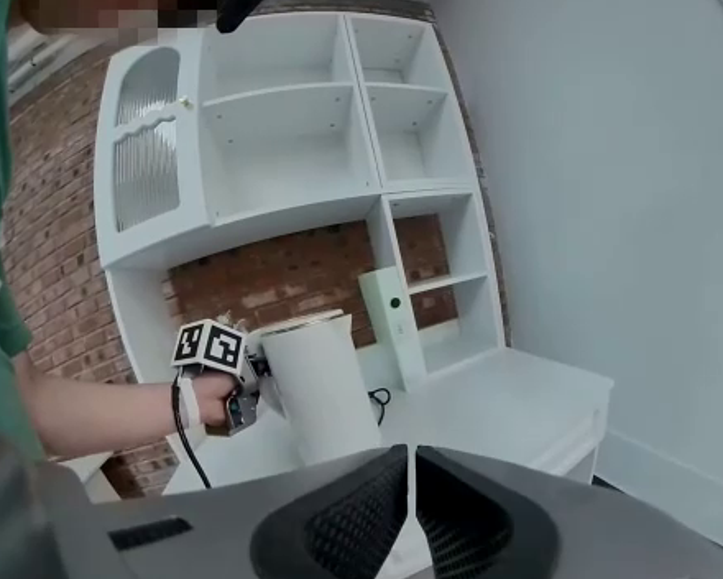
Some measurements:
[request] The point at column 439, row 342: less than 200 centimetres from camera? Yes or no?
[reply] Yes.
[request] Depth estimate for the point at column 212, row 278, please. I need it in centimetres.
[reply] 83.4 centimetres.
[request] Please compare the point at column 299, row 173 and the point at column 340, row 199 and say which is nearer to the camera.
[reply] The point at column 340, row 199.
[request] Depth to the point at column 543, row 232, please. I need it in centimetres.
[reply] 80.6 centimetres.
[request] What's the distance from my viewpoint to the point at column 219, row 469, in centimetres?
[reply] 46.7 centimetres.
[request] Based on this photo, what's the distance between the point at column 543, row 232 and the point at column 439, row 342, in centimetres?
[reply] 59.9 centimetres.
